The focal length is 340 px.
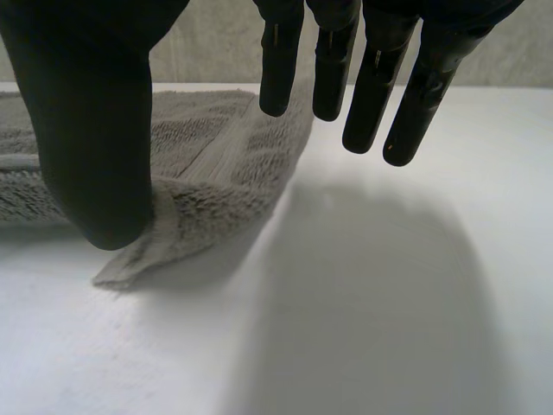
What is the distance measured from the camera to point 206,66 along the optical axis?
0.624 metres

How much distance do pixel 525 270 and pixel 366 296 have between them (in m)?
0.099

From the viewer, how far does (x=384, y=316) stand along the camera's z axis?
0.175m

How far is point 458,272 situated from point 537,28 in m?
0.516

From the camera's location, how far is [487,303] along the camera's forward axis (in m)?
0.180

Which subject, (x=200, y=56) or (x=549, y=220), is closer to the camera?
(x=549, y=220)

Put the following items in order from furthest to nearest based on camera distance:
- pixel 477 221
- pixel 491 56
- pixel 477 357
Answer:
pixel 491 56, pixel 477 221, pixel 477 357

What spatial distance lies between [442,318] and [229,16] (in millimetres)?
578

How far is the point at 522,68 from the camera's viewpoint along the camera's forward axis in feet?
1.733

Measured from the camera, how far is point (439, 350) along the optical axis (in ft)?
0.525

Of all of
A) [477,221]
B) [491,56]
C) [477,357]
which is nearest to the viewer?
[477,357]

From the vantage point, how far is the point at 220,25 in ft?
1.924

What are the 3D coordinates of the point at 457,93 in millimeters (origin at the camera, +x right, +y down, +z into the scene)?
(261, -157, 479)

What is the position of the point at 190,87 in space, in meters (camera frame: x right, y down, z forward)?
(-0.146, -0.206, 0.597)

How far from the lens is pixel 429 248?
0.211m

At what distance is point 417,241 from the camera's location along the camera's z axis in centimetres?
21.7

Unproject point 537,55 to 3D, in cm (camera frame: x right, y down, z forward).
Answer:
(40.4, -22.8, 51.7)

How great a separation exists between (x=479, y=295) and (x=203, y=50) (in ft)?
1.935

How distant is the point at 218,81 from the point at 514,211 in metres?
0.533

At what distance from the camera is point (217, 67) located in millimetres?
621

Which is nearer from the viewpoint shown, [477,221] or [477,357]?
[477,357]

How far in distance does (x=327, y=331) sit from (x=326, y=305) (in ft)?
0.051
